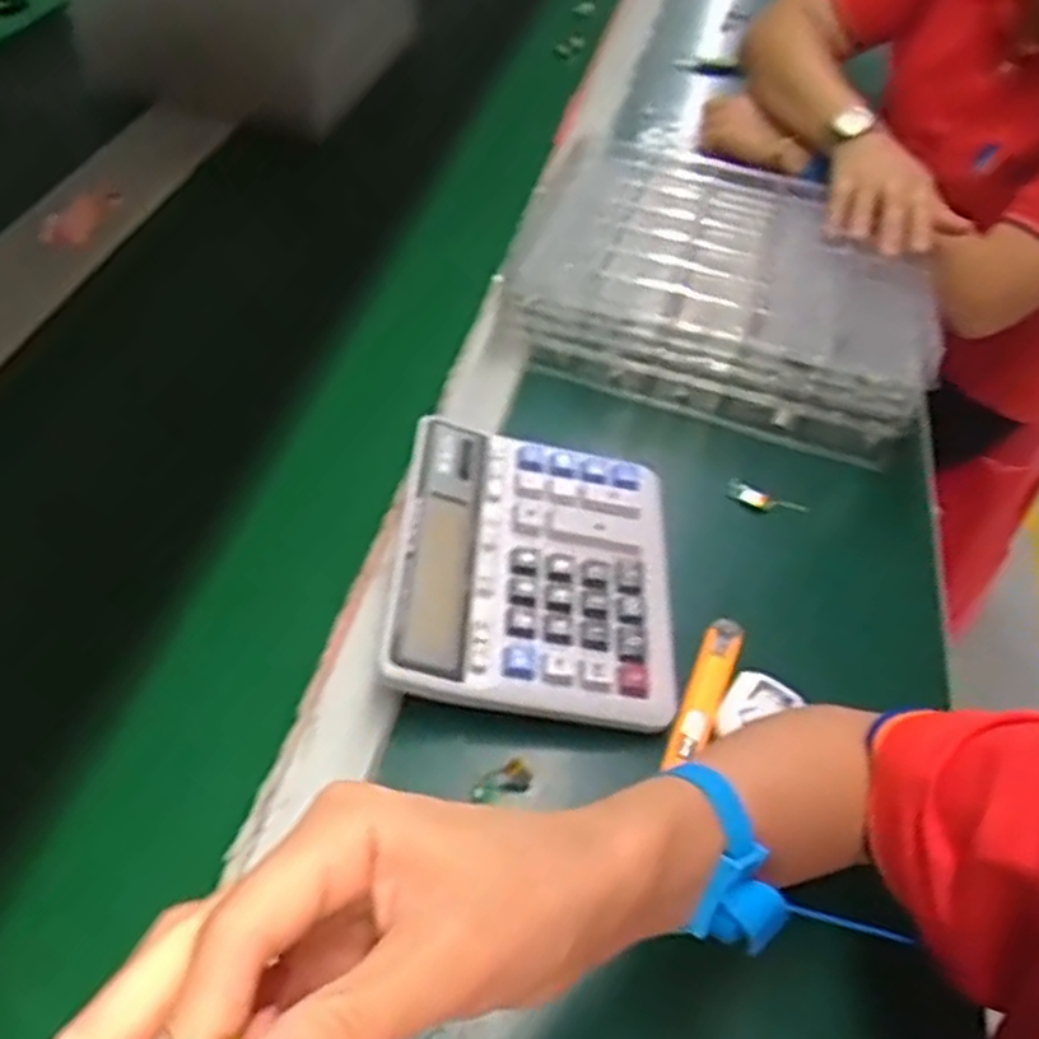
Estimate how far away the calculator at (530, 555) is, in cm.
52.4
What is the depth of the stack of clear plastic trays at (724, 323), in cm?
72.3
